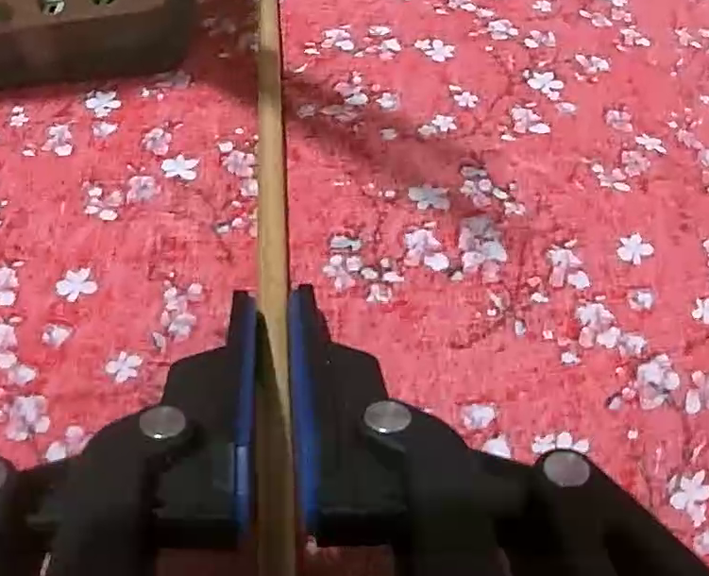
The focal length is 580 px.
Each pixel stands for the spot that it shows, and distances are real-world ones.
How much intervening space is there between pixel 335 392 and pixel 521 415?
0.177ft

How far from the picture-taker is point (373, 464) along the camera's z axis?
7.8cm

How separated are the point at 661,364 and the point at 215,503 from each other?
11.0 cm

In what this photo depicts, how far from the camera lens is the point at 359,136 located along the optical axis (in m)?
0.16

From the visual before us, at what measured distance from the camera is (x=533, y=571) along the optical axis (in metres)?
0.07

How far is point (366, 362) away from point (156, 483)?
0.139 ft

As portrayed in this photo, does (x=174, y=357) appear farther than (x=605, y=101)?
No

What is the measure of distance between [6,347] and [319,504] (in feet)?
0.32

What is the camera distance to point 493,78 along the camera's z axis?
17.5 centimetres

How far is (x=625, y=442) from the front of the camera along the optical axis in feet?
0.40

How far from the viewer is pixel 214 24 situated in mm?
186

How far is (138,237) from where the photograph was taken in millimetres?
143

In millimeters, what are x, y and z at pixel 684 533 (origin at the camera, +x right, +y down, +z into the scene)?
(77, 60, 110)

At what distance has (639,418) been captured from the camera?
0.12 meters

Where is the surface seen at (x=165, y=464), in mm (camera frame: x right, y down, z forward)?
(-25, 25, 74)

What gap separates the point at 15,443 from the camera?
0.377 feet

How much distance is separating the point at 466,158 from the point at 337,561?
0.11 metres

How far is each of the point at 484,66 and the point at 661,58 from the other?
0.251ft

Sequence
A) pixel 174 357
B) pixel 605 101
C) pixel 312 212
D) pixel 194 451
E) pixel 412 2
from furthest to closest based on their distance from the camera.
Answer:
pixel 412 2 → pixel 605 101 → pixel 312 212 → pixel 174 357 → pixel 194 451

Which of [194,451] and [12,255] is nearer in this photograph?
[194,451]

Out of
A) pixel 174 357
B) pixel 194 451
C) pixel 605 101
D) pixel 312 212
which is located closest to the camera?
pixel 194 451

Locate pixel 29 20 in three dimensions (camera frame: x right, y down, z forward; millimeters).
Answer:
(-103, -82, 148)

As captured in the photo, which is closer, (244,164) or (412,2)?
(244,164)
